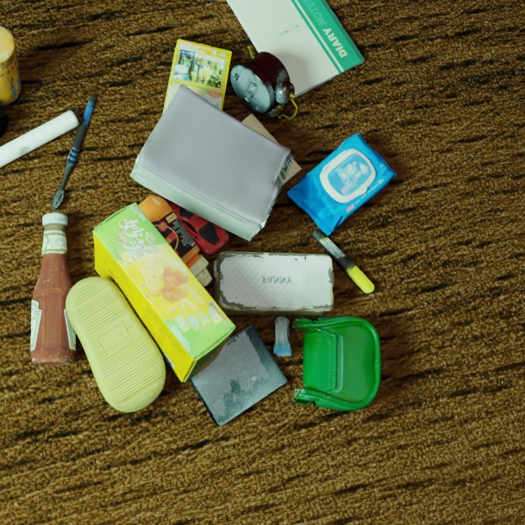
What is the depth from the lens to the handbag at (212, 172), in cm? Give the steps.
Edge pixels: (152, 130), (274, 203)
True size parallel to the image plane ≈ 20.1 cm
Size in the image = √((274 − 152)² + (203 − 130)²) = 142 px
Focal length ≈ 790 px
Distance from the camera = focal length × true size / size in the image = 790 × 20.1 / 142 = 111.8 cm
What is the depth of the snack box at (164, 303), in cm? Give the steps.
Edge pixels: (102, 221), (208, 354)
True size parallel to the image plane ≈ 22.2 cm
Size in the image = √((208 − 102)² + (354 − 221)²) = 170 px
Distance from the camera = focal length × true size / size in the image = 790 × 22.2 / 170 = 103.2 cm
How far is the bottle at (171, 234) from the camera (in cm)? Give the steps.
Edge pixels: (145, 198), (212, 280)
True size parallel to the image plane ≈ 15.0 cm
Size in the image = √((212 − 145)² + (280 − 198)²) = 106 px
Distance from the camera = focal length × true size / size in the image = 790 × 15.0 / 106 = 111.8 cm
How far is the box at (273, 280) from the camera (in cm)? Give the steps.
Edge pixels: (214, 282), (333, 285)
True size parallel to the image plane ≈ 16.9 cm
Size in the image = √((333 − 214)² + (285 − 282)²) = 119 px
Distance from the camera = focal length × true size / size in the image = 790 × 16.9 / 119 = 112.2 cm
